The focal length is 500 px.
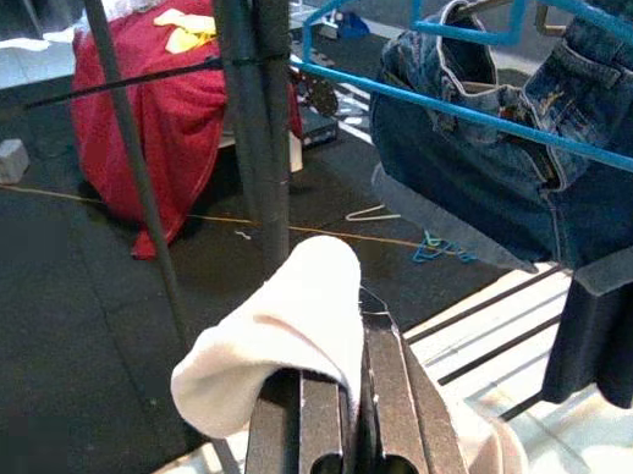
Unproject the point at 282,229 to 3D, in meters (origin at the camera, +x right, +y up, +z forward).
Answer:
(-0.022, 0.005, 0.323)

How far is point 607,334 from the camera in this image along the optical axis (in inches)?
30.76

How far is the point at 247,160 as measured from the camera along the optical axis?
294mm

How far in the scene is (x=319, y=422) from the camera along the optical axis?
68 mm

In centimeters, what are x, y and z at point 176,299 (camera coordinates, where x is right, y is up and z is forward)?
(-20.0, -9.0, 70.6)

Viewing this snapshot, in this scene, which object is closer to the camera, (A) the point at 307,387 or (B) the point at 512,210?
(A) the point at 307,387

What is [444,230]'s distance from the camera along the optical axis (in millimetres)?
541

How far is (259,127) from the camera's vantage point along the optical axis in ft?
0.92

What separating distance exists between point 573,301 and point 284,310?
2.603 ft

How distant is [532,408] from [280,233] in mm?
904

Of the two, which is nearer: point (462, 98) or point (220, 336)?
point (220, 336)

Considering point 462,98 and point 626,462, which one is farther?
point 626,462

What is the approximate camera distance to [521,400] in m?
1.03

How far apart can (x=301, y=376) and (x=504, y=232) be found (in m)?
0.47

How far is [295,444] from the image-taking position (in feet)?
0.22

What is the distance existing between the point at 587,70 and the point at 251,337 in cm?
40.7

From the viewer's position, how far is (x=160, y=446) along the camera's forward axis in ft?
3.08
